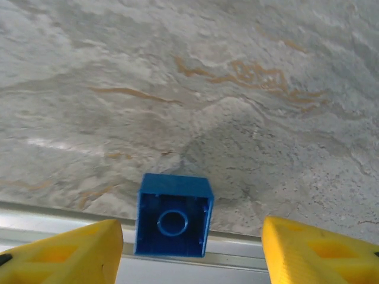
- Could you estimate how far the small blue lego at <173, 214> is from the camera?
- 10.8 centimetres
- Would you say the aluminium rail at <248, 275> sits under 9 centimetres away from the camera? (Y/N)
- N
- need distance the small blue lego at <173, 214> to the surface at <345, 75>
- 10.7 centimetres
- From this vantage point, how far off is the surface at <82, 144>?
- 10.9 centimetres
